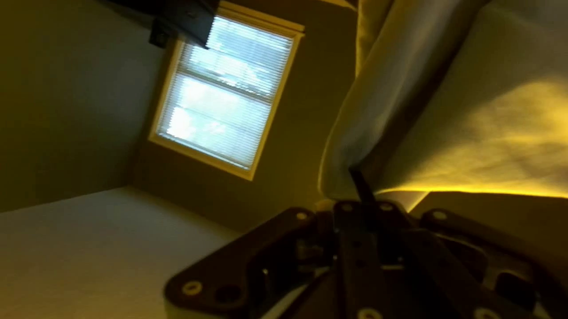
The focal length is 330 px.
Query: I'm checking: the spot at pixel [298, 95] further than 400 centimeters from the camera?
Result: No
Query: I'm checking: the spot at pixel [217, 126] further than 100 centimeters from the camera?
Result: Yes
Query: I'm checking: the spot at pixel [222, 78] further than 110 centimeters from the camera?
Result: Yes
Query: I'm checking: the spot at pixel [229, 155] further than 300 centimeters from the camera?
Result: No
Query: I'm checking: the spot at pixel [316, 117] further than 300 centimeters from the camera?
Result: No
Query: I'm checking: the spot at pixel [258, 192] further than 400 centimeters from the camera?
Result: No
